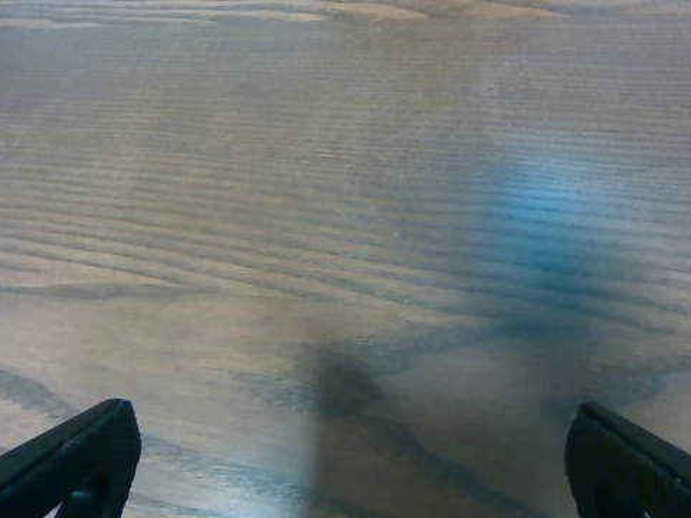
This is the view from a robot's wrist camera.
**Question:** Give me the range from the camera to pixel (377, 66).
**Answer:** approximately 26.1 centimeters

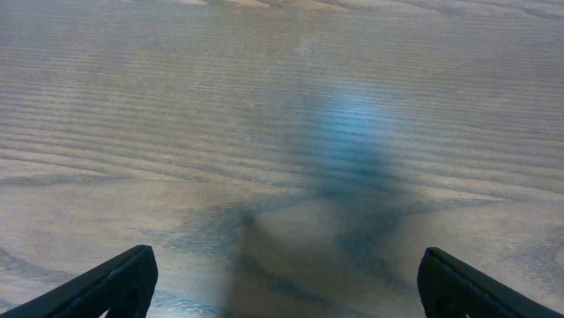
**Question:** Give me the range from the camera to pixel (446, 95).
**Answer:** approximately 22.5 centimeters

